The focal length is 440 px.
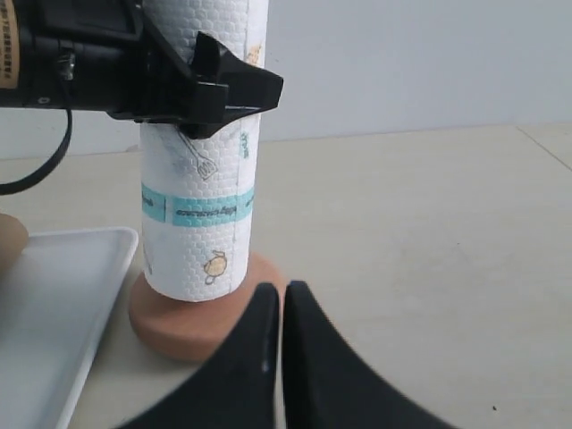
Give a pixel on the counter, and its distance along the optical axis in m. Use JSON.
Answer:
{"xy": [429, 232], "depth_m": 0.459}

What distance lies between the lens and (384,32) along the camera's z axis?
23.66 inches

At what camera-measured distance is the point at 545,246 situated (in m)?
0.428

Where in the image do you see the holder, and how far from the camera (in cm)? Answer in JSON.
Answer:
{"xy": [191, 326], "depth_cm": 33.9}

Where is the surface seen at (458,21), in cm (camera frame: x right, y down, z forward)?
(23.2, -23.4, 59.4)

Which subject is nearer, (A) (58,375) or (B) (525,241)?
(A) (58,375)

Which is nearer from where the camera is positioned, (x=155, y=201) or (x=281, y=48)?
(x=155, y=201)

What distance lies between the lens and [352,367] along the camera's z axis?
0.077 m

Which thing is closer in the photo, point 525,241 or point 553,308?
point 553,308

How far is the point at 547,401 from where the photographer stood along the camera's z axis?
29.2cm

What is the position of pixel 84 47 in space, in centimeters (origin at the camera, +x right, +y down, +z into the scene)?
(-9.5, -7.1, 21.2)

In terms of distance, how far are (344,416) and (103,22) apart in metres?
0.213

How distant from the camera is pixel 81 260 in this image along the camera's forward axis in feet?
1.493

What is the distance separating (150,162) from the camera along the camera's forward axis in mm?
277

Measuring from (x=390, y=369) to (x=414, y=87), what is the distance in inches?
17.52

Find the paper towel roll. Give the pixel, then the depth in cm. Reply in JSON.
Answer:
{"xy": [199, 178], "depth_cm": 27.3}

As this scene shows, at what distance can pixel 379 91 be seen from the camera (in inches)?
25.47

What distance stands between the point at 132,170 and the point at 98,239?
0.178 metres

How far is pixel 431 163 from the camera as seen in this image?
593mm

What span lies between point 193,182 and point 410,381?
0.204 m
